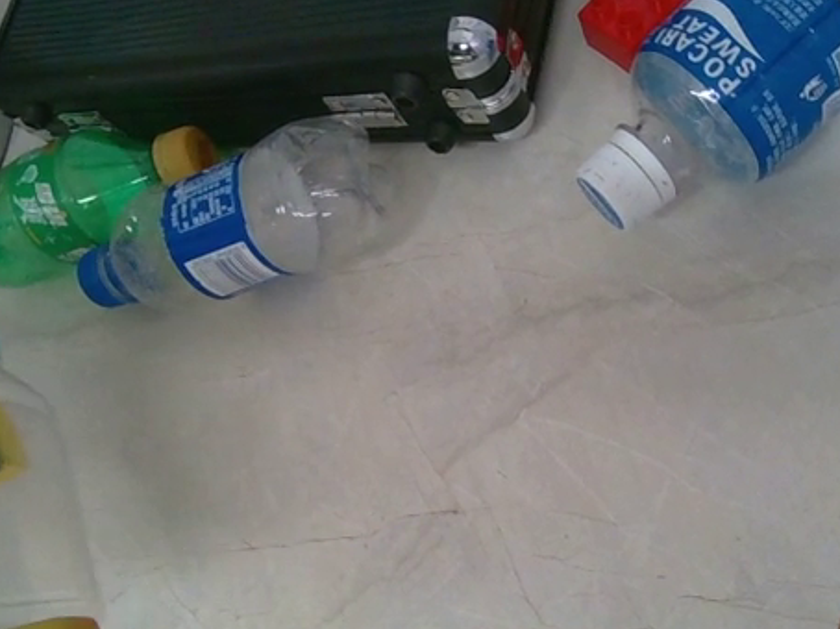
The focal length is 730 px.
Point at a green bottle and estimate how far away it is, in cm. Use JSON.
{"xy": [50, 213], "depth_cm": 34.5}
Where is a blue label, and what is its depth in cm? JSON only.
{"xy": [211, 226], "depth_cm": 29.8}
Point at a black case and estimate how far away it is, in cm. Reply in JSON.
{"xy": [243, 15], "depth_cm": 31.3}
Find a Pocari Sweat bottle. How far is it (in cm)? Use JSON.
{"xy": [744, 65], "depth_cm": 22.0}
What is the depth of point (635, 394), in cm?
26.7
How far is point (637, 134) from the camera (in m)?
0.247
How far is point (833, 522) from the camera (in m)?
0.231
